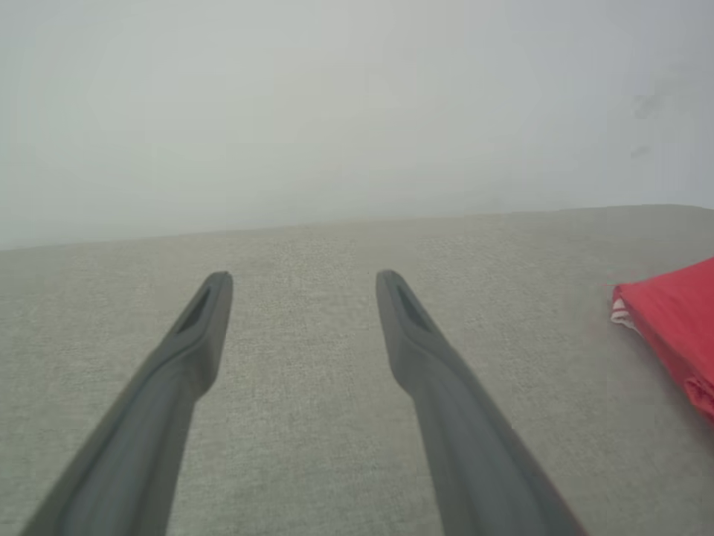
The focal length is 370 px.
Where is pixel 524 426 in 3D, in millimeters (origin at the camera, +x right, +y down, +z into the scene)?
(93, 88, 212)

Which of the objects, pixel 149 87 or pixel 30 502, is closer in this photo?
pixel 30 502

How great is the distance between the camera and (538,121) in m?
0.618

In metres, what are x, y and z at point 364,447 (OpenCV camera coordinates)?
(0.004, 0.093, 0.192)

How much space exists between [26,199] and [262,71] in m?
0.412

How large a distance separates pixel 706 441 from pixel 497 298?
0.475 ft

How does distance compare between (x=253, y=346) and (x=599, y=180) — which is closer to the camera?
(x=253, y=346)

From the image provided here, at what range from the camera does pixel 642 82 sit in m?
0.622

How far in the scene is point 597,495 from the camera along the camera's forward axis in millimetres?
185

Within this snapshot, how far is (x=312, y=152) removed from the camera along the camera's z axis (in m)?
0.559

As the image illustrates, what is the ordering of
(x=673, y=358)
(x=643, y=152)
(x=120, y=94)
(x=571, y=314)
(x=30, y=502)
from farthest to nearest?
(x=643, y=152), (x=120, y=94), (x=571, y=314), (x=673, y=358), (x=30, y=502)

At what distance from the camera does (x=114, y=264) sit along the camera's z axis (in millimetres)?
325

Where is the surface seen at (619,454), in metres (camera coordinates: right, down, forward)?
(0.139, 0.099, 0.203)

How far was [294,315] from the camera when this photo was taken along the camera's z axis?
0.272 m

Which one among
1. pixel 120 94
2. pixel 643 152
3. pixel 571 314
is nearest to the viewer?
pixel 571 314

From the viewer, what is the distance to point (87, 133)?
1.542 feet

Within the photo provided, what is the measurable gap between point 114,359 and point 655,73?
0.856 m

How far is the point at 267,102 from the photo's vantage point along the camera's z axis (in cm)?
50.5

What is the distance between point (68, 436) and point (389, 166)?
536 mm

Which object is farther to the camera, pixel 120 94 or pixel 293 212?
pixel 293 212

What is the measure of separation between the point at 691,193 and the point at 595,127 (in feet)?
1.078

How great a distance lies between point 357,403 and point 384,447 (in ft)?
0.095

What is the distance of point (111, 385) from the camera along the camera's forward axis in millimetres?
207
